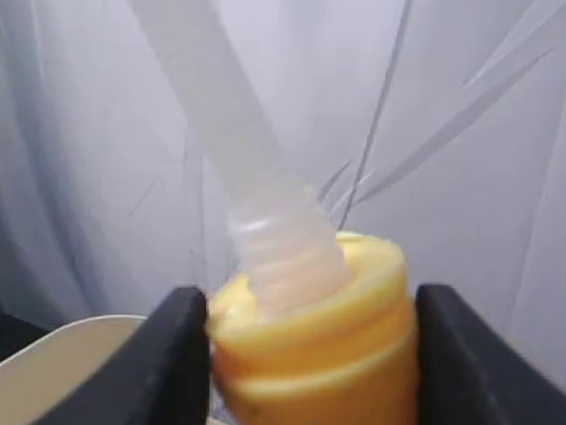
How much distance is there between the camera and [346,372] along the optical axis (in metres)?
0.101

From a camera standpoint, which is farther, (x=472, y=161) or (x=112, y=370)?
(x=472, y=161)

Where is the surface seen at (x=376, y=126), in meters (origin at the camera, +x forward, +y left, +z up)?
(0.545, -0.074, 0.068)

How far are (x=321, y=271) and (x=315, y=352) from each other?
0.039ft

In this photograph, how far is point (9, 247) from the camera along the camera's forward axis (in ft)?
2.773

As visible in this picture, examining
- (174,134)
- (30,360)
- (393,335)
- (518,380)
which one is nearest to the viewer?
(518,380)

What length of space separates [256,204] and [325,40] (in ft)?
1.503

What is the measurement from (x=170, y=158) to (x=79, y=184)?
0.411 ft

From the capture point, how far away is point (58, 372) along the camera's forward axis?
0.419 meters

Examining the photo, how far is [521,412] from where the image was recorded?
3.06 inches

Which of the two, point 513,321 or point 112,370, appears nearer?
point 112,370

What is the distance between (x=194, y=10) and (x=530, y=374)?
0.220 ft

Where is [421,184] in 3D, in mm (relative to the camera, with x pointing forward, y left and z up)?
(543, -109, 22)

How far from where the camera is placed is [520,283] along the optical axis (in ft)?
1.753

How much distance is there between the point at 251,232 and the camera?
10.7 cm

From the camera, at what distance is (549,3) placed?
471 mm

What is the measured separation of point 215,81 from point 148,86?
21.99 inches

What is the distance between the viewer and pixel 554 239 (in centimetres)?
51.5

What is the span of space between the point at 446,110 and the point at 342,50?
0.095 m

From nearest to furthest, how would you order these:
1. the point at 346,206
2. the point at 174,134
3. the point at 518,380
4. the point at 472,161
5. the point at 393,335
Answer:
the point at 518,380
the point at 393,335
the point at 472,161
the point at 346,206
the point at 174,134

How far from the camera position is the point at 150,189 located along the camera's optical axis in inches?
26.42

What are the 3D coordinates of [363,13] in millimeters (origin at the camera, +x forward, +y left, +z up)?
(525, -62, 154)
